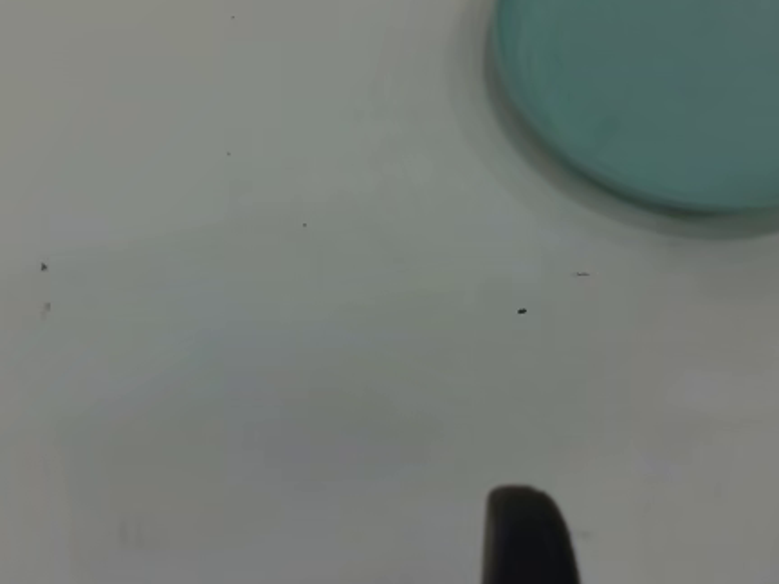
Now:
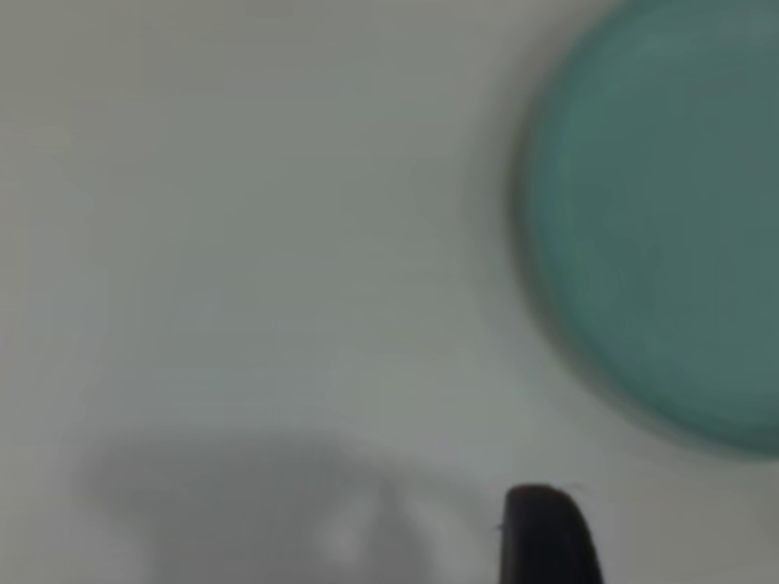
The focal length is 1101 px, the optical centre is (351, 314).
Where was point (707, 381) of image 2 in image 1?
[685, 181]
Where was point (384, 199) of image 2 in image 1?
[388, 85]
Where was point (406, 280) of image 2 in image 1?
[412, 139]
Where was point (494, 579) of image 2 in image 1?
[519, 354]
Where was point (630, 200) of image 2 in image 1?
[594, 61]
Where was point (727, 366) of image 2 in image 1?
[700, 168]
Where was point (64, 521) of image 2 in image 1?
[135, 346]
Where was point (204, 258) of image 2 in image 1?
[242, 142]
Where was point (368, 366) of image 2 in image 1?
[387, 204]
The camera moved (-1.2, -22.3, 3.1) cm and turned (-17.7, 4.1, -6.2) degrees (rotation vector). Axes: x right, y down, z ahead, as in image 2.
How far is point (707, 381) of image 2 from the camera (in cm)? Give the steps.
In image 1: (685, 181)
Lens distortion: small
With the camera's turn undone = (685, 181) rotated by (17.7, -4.1, 6.2) degrees = (657, -146)
Shift in y = -146 − 381 = -527 px
Pixels from centre = -146 − 314 = -460 px
Depth = (focal length × move down − pixels from centre × move ahead) / shift = (1101 × (-22.3) − (-460) × 3.1) / (-527) = (-24552.3 − (-1426)) / (-527) = -23126.3 / (-527) = 43.9 cm
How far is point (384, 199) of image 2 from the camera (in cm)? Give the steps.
In image 1: (388, 85)
Lens distortion: small
With the camera's turn undone = (388, 85) rotated by (17.7, -4.1, 6.2) degrees = (356, -305)
Shift in y = -305 − 199 = -504 px
Pixels from centre = -305 − 314 = -619 px
Depth = (focal length × move down − pixels from centre × move ahead) / shift = (1101 × (-22.3) − (-619) × 3.1) / (-504) = (-24552.3 − (-1918.9)) / (-504) = -22633.4 / (-504) = 44.9 cm
